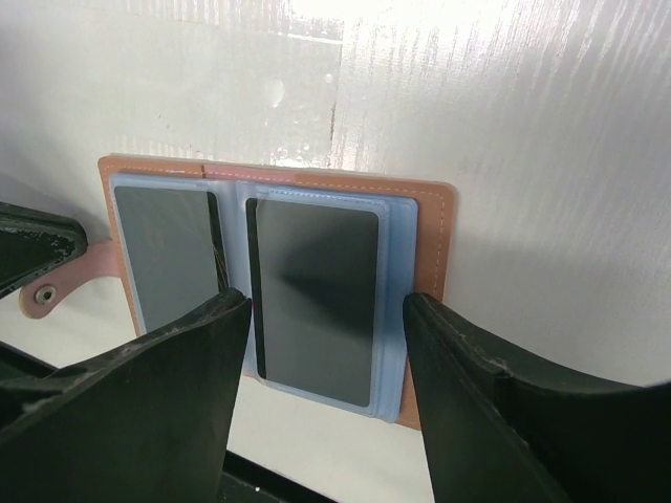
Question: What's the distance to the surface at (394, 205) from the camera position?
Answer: 0.144 m

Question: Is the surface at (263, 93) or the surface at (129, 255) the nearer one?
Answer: The surface at (263, 93)

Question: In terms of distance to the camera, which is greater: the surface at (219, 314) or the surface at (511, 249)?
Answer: The surface at (511, 249)

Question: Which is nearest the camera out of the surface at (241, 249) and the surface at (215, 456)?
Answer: The surface at (215, 456)

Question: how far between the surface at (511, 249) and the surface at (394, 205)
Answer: 0.042 m

